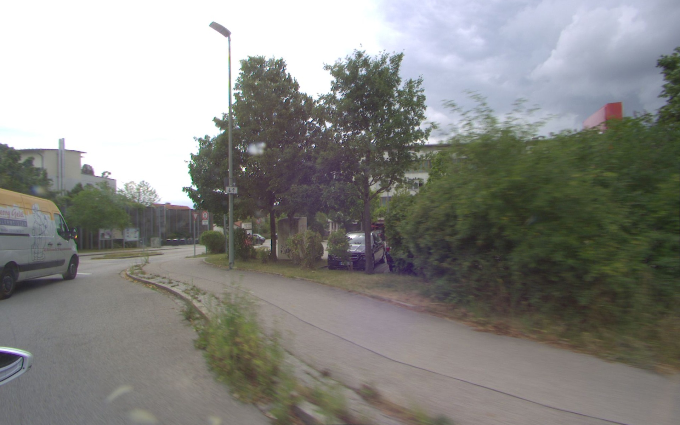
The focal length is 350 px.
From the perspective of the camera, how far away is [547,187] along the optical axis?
4012 millimetres

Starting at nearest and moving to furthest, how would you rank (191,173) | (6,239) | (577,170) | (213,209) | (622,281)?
(622,281) → (577,170) → (6,239) → (191,173) → (213,209)

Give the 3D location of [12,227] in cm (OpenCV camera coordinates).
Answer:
(-760, 18, 806)

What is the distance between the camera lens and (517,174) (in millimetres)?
3950

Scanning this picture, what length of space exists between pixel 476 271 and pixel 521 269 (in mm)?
913

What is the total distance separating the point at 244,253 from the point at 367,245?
602 centimetres

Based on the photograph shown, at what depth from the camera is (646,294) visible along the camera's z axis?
12.3 feet

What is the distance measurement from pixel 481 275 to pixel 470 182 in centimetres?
132

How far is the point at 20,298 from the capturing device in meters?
7.75

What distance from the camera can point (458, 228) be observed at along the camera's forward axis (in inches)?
207

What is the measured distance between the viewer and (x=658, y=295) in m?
3.84

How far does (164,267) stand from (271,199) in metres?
5.46

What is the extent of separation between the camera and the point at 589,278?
4201 millimetres

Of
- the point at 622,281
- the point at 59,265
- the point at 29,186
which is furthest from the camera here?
the point at 29,186

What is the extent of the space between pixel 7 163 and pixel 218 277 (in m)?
23.8

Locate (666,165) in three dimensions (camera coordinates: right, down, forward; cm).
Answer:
(505, -79, 538)

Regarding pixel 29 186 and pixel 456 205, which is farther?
pixel 29 186

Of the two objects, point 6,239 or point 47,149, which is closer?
point 6,239

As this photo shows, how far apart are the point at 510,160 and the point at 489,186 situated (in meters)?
0.44

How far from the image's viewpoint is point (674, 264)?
3.81 meters

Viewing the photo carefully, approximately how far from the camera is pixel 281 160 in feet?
40.5

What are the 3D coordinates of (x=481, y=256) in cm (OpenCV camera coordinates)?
(212, 55, 521)
